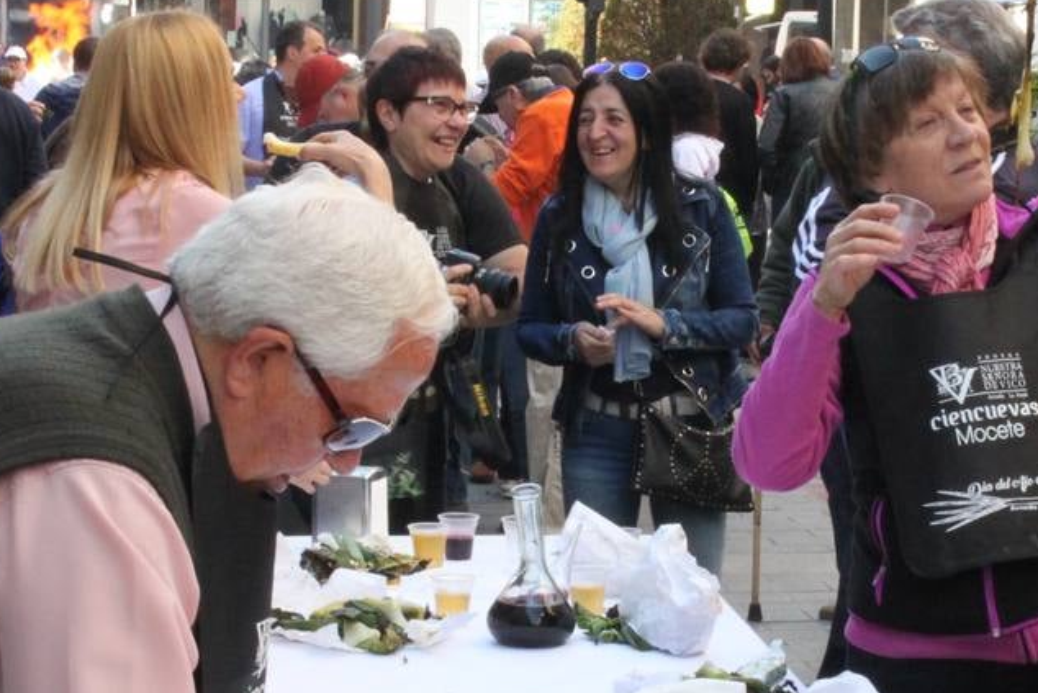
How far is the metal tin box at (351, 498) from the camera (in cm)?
496.1
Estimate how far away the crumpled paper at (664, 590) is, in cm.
406.6
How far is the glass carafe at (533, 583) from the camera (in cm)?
412.9
